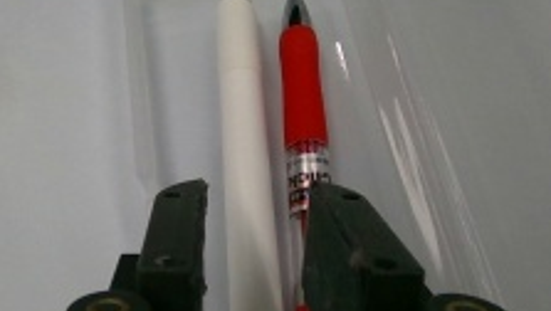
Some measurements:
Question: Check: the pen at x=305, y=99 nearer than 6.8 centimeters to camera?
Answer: Nope

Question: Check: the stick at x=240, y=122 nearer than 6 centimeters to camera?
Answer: Nope

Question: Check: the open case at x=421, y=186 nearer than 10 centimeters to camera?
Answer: Nope

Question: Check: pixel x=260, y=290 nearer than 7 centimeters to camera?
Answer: Nope

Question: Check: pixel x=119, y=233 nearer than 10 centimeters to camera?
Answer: Nope

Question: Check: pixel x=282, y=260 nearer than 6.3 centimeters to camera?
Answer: Nope

